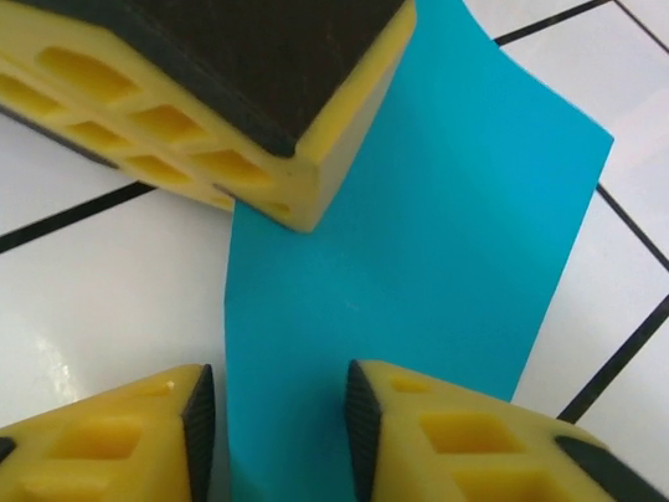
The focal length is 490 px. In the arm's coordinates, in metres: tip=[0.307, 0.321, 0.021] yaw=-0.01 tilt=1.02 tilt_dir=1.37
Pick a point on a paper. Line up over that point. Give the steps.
Paper: at (433, 216)
Where the gripper would land: (278, 392)
Gap right in the image: about 0.044 m
Gap up in the image: about 0.046 m
Image right, in the arm's axes = (cos(yaw), sin(yaw)) = (cos(-0.01), sin(-0.01)) = (1.000, -0.010)
Image up, in the arm's axes = (-sin(yaw), cos(yaw)) = (0.010, 1.000)
Move = gap right * image right + gap up * image up = 0.044 * (1.000, -0.010) + 0.046 * (0.010, 1.000) = (0.044, 0.046) m
Goal = tip + move = (0.307, 0.321) + (0.044, 0.046) = (0.351, 0.367) m
Length of the move = sqrt(0.044^2 + 0.046^2) = 0.064 m
Lined up already (within 0.02 m)? 0.064 >= 0.02, so no
